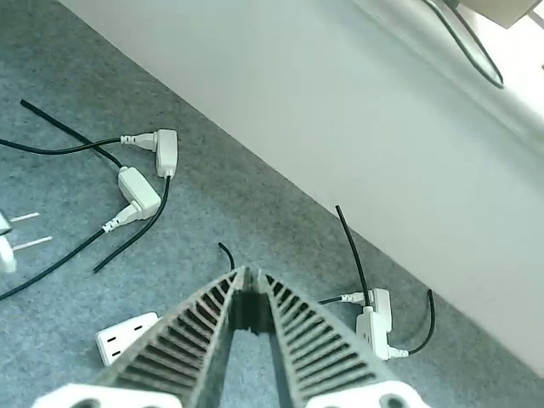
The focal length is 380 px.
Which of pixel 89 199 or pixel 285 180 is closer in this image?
pixel 89 199

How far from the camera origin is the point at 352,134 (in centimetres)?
42.2

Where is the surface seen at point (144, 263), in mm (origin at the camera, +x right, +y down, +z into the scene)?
(-137, 59, 382)

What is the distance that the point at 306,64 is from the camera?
0.391m

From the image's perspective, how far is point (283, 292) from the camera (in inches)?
4.51

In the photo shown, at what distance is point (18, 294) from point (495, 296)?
51.7 cm

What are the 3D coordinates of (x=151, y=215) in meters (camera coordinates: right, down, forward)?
(-0.139, 0.011, 0.408)

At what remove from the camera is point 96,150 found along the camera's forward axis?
1.369 ft

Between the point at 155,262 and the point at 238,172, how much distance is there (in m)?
0.160

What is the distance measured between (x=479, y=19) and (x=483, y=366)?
0.416 metres

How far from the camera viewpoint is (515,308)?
479mm

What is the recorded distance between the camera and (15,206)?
1.174 ft

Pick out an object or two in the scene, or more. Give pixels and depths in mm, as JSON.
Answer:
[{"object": "wall", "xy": [297, 102], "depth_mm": 428}]

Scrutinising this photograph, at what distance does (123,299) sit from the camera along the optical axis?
35.7 centimetres

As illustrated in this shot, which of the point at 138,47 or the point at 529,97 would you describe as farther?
the point at 138,47

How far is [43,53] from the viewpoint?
45.6 centimetres

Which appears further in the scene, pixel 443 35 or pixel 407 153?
pixel 407 153

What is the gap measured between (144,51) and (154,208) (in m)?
0.220
